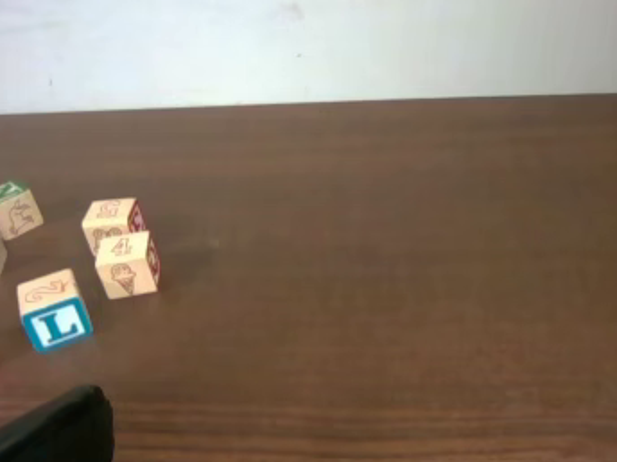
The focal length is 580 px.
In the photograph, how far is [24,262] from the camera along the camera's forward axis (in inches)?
17.32

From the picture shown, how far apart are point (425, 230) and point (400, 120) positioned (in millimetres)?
189

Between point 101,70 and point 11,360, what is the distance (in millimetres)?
372

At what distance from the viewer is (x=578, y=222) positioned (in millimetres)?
406

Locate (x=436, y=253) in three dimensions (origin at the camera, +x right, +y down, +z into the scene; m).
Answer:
(0.090, 0.015, 0.397)

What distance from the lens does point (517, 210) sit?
16.82 inches

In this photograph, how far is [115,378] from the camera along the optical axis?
0.339 meters

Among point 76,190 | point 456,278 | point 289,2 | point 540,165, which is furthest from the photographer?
point 289,2

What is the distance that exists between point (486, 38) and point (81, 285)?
0.434 m

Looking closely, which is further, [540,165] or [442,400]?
[540,165]

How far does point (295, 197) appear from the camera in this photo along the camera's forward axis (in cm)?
47.4

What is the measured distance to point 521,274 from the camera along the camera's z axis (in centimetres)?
36.8

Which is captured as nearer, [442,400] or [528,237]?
[442,400]

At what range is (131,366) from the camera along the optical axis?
34.5cm

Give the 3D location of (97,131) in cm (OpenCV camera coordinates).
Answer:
(-21.0, -10.2, 61.5)

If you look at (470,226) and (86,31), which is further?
(86,31)

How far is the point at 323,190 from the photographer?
1.576 ft

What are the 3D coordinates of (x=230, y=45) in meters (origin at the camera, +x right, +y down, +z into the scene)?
(-0.078, -0.191, 0.604)

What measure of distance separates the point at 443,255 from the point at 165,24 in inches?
15.13

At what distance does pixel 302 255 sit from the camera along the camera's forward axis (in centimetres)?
41.2

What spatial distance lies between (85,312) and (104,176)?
8.17 inches

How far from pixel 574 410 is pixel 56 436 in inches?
10.41

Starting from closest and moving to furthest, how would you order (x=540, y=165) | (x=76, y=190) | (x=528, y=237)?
1. (x=528, y=237)
2. (x=540, y=165)
3. (x=76, y=190)
